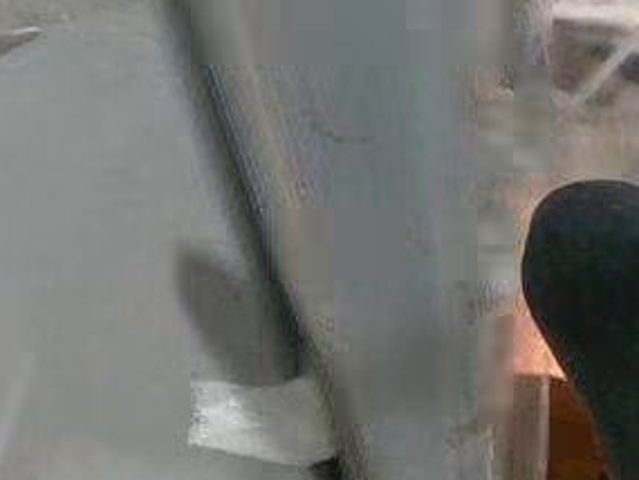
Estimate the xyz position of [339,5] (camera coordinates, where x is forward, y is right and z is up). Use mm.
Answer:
(127, 3, 33)

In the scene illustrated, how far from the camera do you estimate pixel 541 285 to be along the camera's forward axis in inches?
4.12

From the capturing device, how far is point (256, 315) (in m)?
0.198

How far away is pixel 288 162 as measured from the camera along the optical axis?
15.4cm

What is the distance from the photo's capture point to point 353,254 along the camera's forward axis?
0.170 m

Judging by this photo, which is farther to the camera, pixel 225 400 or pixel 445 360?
pixel 225 400

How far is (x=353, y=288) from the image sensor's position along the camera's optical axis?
0.178 m

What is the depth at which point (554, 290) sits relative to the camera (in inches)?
4.02

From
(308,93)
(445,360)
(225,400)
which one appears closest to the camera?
(308,93)

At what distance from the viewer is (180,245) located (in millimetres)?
185

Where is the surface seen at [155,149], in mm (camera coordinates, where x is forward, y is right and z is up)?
(163, -30, 16)

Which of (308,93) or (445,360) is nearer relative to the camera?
(308,93)

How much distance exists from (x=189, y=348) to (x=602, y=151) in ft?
3.297

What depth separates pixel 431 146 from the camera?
0.483 feet

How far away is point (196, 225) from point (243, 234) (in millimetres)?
11

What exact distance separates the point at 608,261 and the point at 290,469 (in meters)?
0.192

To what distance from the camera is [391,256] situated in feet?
0.551

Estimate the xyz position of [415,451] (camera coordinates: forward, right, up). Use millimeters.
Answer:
(224, 22, -50)

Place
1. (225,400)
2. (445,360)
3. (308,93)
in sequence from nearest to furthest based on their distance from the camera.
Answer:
1. (308,93)
2. (445,360)
3. (225,400)

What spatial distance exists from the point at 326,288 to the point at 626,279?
0.310 feet

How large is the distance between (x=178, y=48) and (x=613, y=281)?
0.077 meters

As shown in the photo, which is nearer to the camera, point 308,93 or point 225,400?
point 308,93

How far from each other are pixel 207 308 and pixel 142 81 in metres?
0.068
